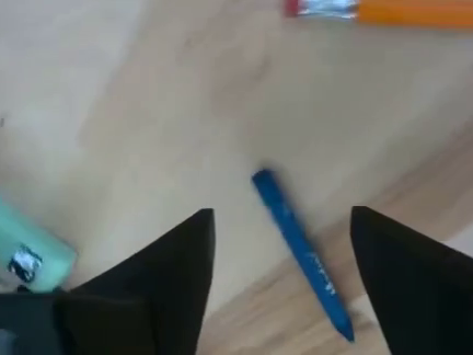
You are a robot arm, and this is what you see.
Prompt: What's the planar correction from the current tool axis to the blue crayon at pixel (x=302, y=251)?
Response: 1.1 cm right, 2.5 cm down

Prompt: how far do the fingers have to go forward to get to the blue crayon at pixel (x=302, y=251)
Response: 2.2 cm

